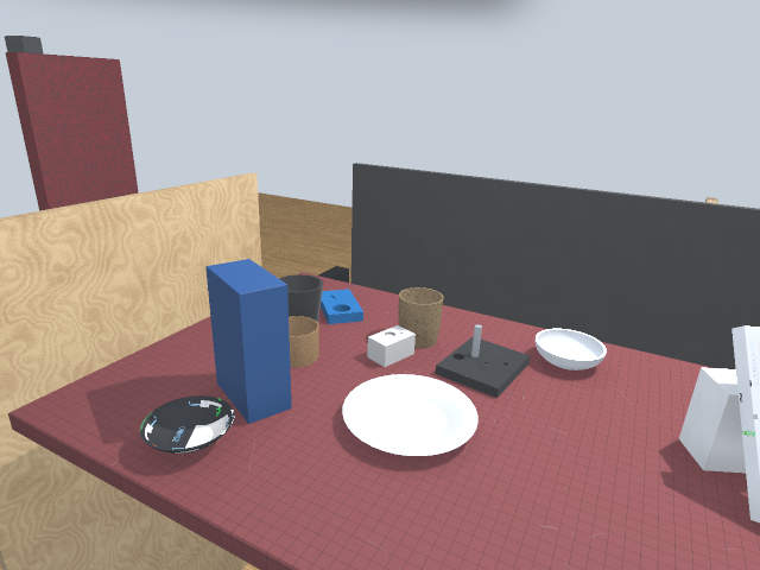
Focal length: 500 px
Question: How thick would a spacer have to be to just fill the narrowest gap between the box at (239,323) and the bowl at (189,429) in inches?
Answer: About 0.7 inches.

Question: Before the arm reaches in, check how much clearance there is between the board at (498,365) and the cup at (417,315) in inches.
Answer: About 1.9 inches.

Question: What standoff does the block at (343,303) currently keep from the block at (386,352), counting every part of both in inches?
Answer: About 4.4 inches.

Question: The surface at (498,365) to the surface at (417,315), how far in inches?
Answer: About 6.2 inches.

